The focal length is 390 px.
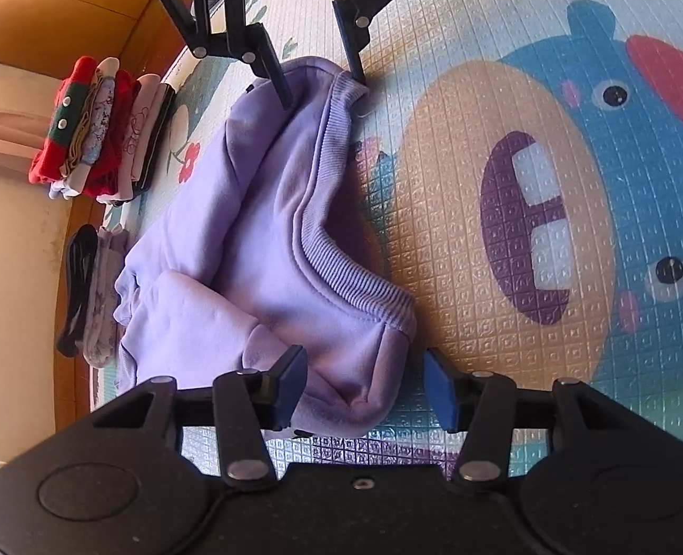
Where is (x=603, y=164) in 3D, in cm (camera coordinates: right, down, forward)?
(9.6, -4.2, 11.8)

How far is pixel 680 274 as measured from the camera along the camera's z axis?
0.306 ft

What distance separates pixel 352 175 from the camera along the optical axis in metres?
0.218

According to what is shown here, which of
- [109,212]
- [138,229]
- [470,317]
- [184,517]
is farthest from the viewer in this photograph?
[109,212]

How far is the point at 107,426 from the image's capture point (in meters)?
0.071

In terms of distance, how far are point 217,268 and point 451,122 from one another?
202 millimetres

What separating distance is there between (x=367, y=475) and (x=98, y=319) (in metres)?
0.693

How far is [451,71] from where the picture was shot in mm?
176

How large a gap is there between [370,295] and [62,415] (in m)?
1.686

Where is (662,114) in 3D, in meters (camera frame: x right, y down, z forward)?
(0.118, -0.060, 0.099)

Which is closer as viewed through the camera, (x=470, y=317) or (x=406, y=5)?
(x=470, y=317)

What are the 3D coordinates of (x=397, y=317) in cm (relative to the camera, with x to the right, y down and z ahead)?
(2.3, 1.7, 16.3)

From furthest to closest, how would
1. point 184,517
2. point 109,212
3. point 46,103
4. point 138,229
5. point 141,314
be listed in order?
point 46,103, point 109,212, point 138,229, point 141,314, point 184,517

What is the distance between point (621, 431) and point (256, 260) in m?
0.232

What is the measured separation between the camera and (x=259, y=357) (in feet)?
0.632

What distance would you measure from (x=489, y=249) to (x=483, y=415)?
8.9 cm

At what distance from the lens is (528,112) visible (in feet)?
0.468

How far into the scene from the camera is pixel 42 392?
1.209 meters

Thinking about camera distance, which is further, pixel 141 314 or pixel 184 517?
pixel 141 314

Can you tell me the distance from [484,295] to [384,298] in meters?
0.042

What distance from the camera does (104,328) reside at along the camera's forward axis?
606 millimetres

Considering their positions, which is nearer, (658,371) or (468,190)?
(658,371)

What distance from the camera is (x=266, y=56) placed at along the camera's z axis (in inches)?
7.32
